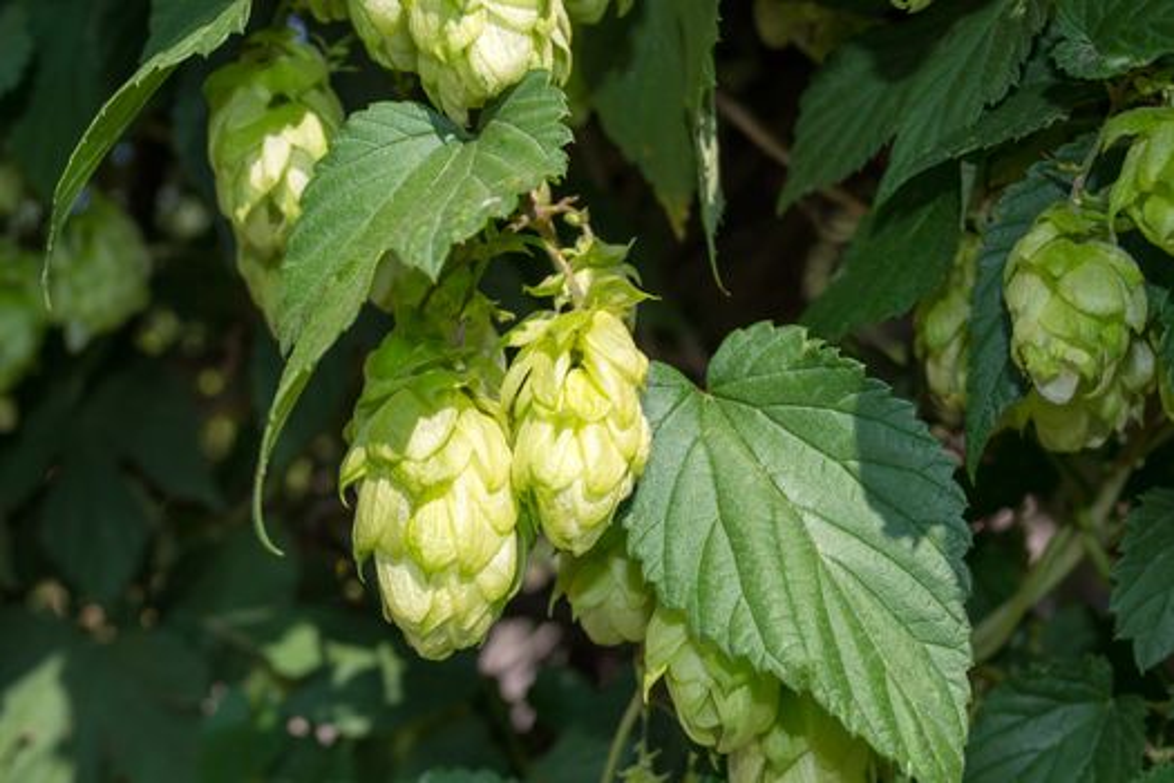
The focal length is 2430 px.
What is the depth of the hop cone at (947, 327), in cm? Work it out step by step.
Edges: (965, 233), (948, 421)
Real size ≈ 3.2 cm
Size in the image = √((965 − 948)² + (421 − 233)²) = 189 px
Distance from the camera = focal length × real size ÷ size in the image = 2430 × 3.2 ÷ 189 = 41.1 cm
